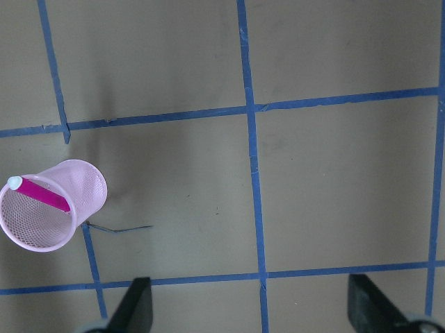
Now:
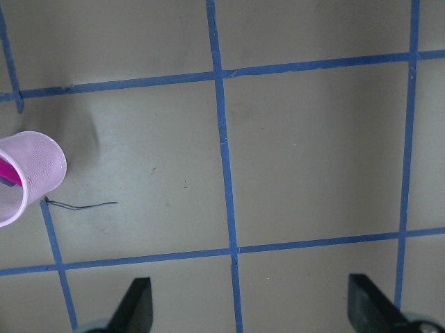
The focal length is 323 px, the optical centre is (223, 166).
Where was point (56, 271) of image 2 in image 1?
[94, 289]
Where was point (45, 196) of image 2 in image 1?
[87, 220]
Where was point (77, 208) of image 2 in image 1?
[115, 231]
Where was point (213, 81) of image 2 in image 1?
[245, 115]
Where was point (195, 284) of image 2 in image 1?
[225, 307]
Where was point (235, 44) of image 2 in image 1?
[267, 80]
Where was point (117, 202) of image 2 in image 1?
[152, 226]
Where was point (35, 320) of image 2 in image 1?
out of view
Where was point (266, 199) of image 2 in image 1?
[295, 226]
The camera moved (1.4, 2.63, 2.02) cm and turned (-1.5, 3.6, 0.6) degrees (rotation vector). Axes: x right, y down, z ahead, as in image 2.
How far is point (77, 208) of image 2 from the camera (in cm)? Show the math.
Same point in image 1: (115, 231)
Lens distortion: small
Corrected for the turn = (115, 231) rotated by (1.5, -3.6, -0.6) degrees = (93, 225)
Shift in y = 225 - 208 = 17 px
Pixels from centre = 225 - 166 = 59 px
Depth = (focal length * move down - pixels from centre * move ahead) / shift = (323 * 2.63 - 59 * 2.02) / 17 = (849.49 - 119.18) / 17 = 730.31 / 17 = 43.0 cm
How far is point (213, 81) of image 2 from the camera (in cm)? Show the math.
Same point in image 1: (245, 115)
Lens distortion: small
Corrected for the turn = (245, 115) rotated by (1.5, -3.6, -0.6) degrees = (224, 106)
Shift in y = 106 - 81 = 25 px
Pixels from centre = 106 - 166 = -60 px
Depth = (focal length * move down - pixels from centre * move ahead) / shift = (323 * 2.63 - (-60) * 2.02) / 25 = (849.49 - (-121.2)) / 25 = 970.69 / 25 = 38.8 cm
